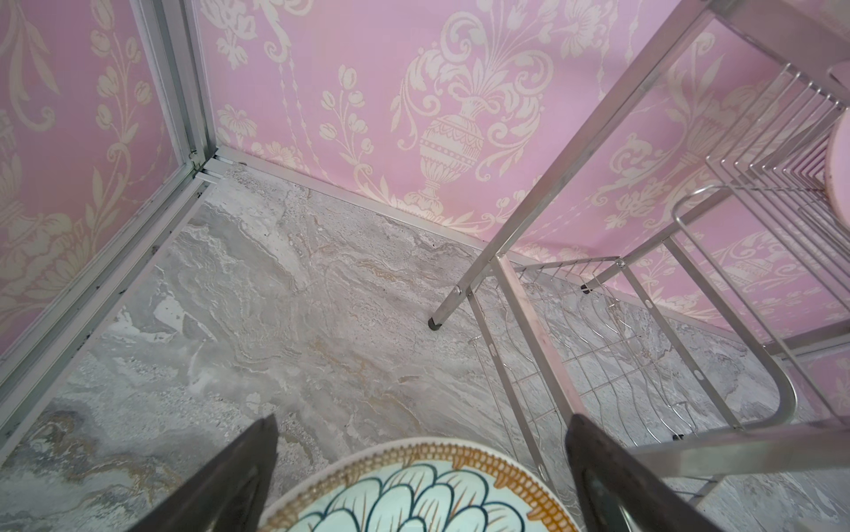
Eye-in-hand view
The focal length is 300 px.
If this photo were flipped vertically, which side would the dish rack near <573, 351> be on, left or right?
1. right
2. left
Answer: 1
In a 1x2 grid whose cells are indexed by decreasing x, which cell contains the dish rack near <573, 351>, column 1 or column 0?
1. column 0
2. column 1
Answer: 1
